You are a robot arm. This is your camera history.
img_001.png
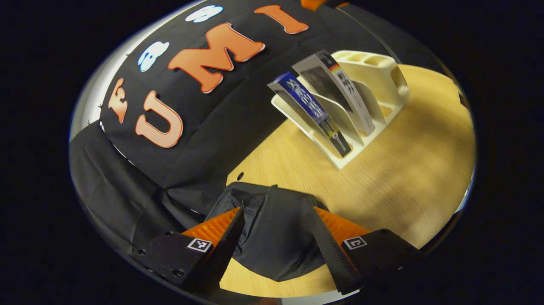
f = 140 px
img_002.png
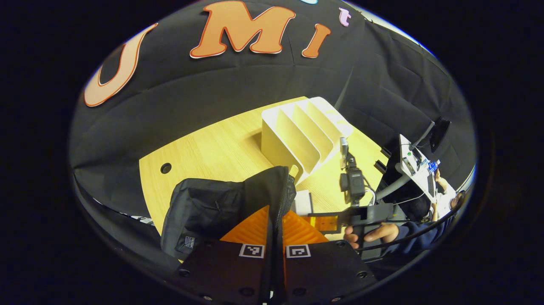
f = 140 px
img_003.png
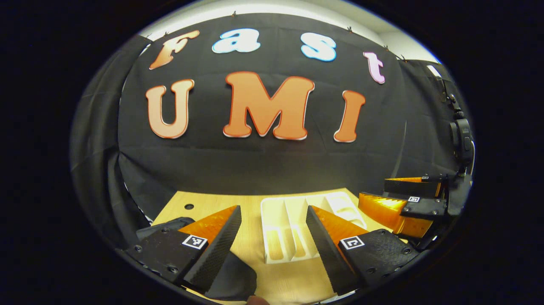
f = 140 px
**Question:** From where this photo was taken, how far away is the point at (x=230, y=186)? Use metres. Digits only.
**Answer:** 0.705

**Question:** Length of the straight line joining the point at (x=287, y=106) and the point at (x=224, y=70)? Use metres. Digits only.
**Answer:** 0.338

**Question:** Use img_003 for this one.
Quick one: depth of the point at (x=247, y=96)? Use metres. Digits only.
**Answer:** 0.513

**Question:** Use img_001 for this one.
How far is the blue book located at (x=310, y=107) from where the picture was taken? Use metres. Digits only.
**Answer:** 0.230

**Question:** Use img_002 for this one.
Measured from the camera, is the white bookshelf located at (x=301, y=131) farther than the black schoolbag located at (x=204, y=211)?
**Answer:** Yes

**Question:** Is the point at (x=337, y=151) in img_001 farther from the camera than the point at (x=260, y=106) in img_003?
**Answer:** No

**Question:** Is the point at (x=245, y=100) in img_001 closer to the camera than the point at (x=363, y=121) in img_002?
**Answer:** Yes

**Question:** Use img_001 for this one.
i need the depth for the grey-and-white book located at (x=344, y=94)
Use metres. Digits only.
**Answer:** 0.230

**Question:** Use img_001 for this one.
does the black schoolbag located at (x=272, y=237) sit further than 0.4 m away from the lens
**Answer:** No

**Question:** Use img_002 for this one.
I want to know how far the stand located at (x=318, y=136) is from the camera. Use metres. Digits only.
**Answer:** 0.471

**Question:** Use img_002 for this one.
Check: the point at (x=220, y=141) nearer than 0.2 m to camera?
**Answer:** No

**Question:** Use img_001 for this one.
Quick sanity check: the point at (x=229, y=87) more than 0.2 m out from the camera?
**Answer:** Yes

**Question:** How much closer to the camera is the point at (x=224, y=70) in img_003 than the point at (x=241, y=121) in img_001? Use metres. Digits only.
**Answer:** 0.175

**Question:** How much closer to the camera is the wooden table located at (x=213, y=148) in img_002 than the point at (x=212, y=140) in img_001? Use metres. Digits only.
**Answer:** 0.134

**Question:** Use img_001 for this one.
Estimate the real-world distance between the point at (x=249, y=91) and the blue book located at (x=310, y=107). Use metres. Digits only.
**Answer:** 0.425

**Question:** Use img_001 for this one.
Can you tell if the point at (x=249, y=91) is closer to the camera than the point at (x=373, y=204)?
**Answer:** No

